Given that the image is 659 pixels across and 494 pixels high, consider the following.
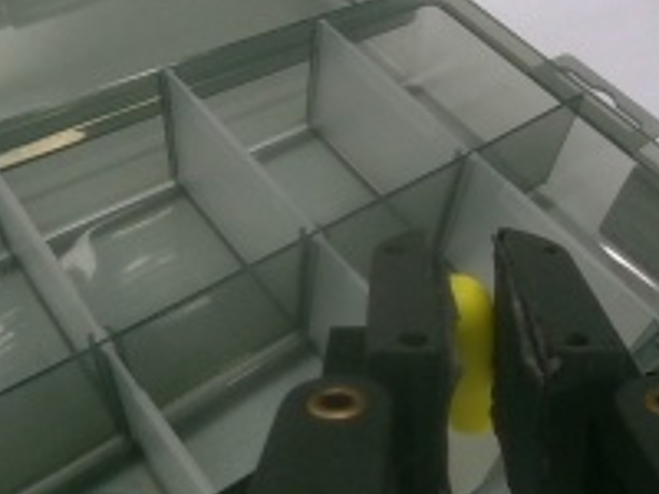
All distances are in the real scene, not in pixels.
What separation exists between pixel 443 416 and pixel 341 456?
0.056 ft

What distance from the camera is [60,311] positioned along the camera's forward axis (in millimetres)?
164

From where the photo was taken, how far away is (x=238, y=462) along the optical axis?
165 millimetres

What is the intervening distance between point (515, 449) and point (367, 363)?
0.022m

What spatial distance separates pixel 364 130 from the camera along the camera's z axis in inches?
8.32

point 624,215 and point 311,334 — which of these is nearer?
point 311,334

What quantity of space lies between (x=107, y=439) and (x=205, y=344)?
30mm

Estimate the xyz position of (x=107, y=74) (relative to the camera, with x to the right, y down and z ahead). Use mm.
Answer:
(-73, -58, 245)

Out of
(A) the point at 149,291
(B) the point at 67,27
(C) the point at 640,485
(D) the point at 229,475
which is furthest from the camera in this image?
(B) the point at 67,27

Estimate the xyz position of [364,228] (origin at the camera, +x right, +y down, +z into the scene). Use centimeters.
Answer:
(0.9, -0.4, 16.8)

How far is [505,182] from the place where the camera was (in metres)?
0.171

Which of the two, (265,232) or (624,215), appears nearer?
(265,232)

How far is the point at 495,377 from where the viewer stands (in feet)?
0.308

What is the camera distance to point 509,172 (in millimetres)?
201

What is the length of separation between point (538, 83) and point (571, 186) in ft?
0.109

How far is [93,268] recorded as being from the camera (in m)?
0.194

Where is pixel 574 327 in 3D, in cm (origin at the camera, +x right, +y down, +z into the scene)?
(2.7, 0.9, 7.8)

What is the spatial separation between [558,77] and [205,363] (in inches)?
5.01

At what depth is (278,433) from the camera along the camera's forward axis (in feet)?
0.222

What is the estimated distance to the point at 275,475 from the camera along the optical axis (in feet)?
0.203

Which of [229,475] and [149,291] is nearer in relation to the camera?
[229,475]

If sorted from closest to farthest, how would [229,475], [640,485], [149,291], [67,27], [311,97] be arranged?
[640,485] → [229,475] → [149,291] → [311,97] → [67,27]

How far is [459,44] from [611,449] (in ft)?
0.597
